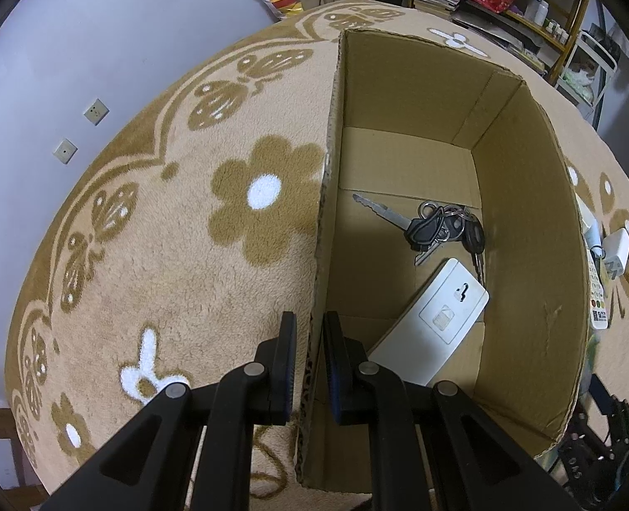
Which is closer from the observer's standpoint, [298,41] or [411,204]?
[411,204]

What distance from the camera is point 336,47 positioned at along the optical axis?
266 mm

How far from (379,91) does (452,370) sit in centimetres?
22.3

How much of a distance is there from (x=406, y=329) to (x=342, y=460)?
116 millimetres

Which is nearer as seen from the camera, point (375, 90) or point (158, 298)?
point (375, 90)

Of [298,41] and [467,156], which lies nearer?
[467,156]

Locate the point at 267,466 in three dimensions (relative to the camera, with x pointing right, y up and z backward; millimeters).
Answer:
(-37, -171, -153)

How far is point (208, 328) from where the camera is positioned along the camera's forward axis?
184mm

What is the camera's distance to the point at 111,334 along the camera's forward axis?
0.187 meters

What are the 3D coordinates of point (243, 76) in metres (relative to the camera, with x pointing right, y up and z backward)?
(-0.093, 0.240, -0.273)

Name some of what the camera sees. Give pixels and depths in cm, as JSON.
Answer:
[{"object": "white rectangular wall plate", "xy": [432, 323], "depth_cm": 15.9}, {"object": "open brown cardboard box", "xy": [528, 248], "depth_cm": 12.8}]

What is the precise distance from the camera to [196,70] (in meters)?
0.299

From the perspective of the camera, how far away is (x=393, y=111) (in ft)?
0.600

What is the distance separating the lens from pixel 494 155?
166 millimetres

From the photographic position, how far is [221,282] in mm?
193

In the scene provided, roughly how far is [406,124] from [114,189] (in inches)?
13.38

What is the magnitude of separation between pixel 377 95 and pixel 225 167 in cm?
15.0

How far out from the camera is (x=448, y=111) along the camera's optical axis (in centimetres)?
16.6
